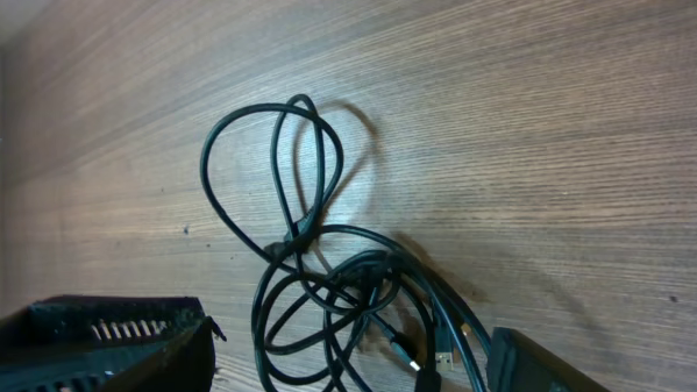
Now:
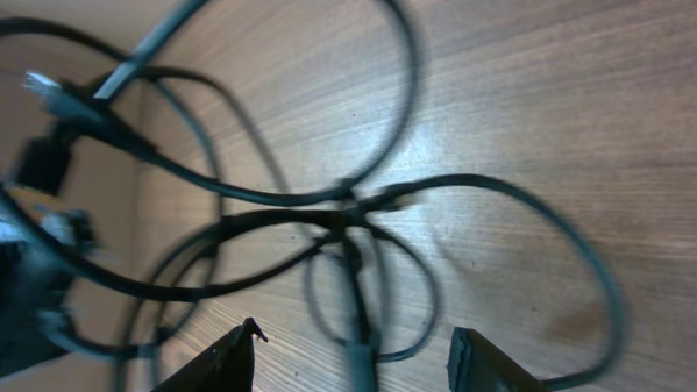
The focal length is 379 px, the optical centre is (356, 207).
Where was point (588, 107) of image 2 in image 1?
[511, 82]
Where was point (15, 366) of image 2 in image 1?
moved
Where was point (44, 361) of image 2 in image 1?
moved
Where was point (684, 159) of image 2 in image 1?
[604, 129]
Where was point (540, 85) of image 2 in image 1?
[463, 62]
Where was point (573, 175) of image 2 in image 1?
[502, 151]
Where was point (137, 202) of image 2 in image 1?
[7, 224]
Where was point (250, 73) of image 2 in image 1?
[142, 63]
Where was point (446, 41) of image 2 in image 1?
[363, 20]
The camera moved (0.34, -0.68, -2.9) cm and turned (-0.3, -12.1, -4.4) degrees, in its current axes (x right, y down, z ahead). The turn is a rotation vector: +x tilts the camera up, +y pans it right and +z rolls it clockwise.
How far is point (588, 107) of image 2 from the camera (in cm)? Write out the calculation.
In image 1: (511, 82)
Lens distortion: small
With the camera's turn undone = (511, 82) rotated by (0.3, 12.1, 4.4) degrees = (626, 81)
Parallax in x = 626 − 588 = 38 px
Pixels from centre = 626 − 356 = 270 px
Depth = (focal length × move right − pixels from centre × move ahead) ÷ parallax = (379 × 0.34 − 270 × (-2.9)) ÷ 38 = (128.86 − (-783)) ÷ 38 = 911.86 ÷ 38 = 24.0 cm
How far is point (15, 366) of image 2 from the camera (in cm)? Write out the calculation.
In image 1: it moved, so can't triangulate
Depth by eye ≈ 16.4 cm
